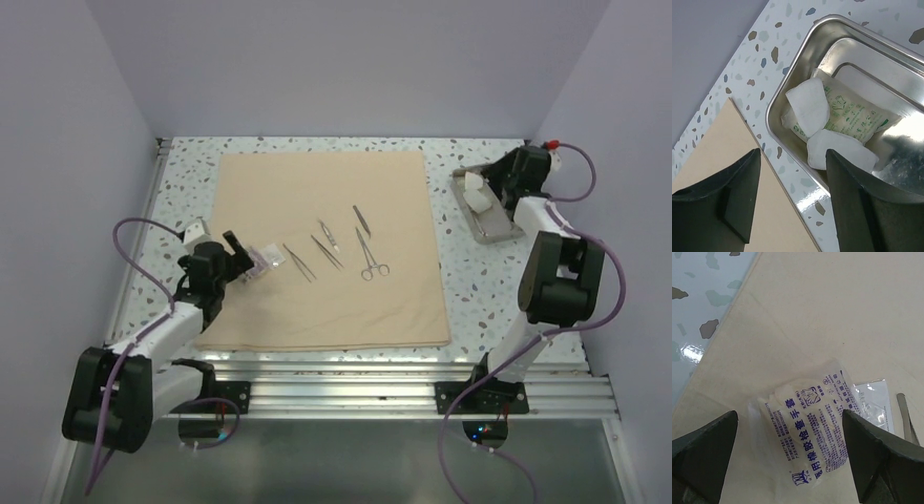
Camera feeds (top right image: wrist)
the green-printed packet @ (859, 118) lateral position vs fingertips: right: 6.7 centimetres
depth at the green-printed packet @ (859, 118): 21.2 centimetres
